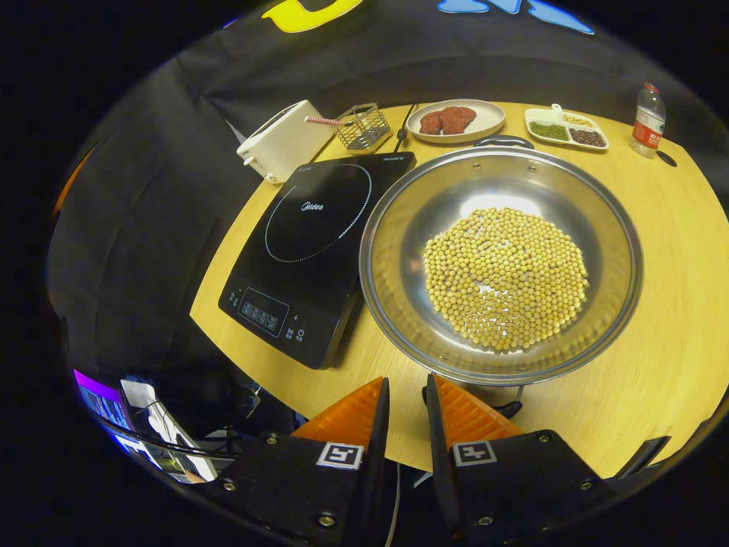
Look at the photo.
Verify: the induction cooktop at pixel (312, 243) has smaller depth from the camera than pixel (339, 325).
no
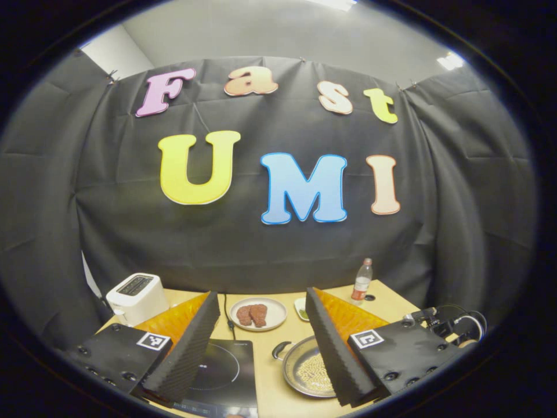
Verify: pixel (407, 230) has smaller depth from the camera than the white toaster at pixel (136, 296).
no
